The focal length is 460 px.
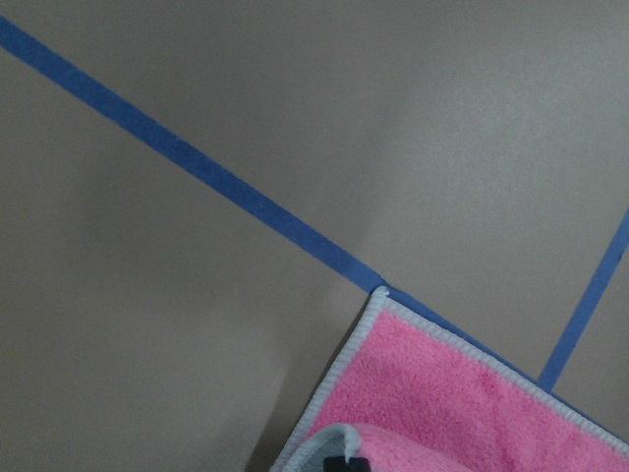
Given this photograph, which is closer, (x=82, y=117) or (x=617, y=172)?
(x=82, y=117)

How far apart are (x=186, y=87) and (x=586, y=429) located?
256 mm

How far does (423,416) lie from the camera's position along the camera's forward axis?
0.710 feet

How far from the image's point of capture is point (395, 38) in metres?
0.212

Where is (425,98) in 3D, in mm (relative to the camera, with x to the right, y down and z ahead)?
(52, -66, 215)

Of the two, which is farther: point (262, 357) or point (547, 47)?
point (547, 47)

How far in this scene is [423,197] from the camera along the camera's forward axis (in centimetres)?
21.6

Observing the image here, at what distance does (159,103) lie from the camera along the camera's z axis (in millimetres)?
193

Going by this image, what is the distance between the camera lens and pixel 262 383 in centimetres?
20.2

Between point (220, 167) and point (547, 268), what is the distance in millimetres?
167

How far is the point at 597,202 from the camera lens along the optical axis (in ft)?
0.768

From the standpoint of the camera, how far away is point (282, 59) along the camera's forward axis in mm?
202

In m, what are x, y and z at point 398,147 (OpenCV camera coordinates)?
(0.039, -0.042, 0.213)

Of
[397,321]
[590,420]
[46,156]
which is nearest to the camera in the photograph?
[46,156]

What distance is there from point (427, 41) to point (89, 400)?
0.219 meters

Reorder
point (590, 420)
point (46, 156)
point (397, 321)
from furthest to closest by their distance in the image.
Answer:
point (590, 420)
point (397, 321)
point (46, 156)

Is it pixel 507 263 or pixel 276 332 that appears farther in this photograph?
pixel 507 263

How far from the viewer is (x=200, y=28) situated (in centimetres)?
19.6

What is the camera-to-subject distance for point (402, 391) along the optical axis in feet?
0.704

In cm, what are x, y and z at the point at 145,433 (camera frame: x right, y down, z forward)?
(-7.2, 8.3, 19.4)

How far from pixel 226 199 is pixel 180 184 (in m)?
0.020

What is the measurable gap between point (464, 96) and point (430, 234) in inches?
2.69
